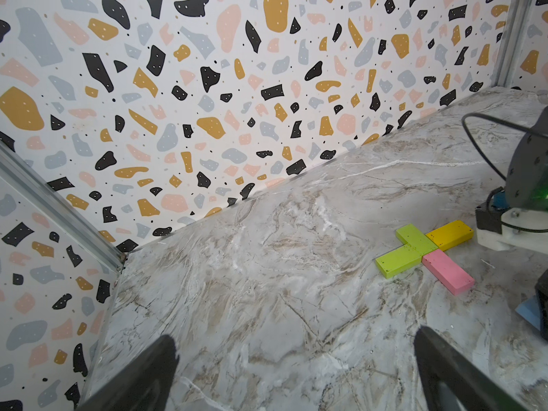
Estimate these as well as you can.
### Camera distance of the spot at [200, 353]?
33.9 centimetres.

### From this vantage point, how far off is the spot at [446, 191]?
41.3 centimetres.

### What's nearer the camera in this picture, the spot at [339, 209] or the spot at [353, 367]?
The spot at [353, 367].

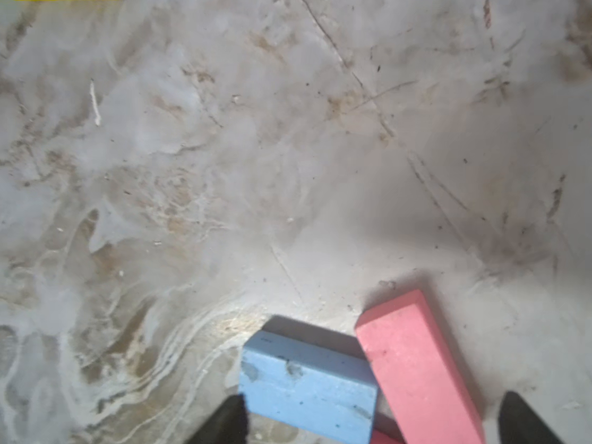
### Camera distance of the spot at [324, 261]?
15.7 centimetres.

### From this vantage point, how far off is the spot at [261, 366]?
16.0 centimetres.

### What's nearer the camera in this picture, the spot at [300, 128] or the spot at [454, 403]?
The spot at [454, 403].

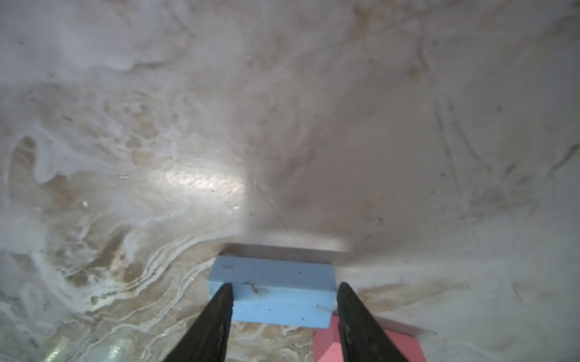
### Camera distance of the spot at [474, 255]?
9.7 centimetres.

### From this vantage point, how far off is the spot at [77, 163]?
8.7 centimetres.

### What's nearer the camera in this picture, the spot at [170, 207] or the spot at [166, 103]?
The spot at [166, 103].

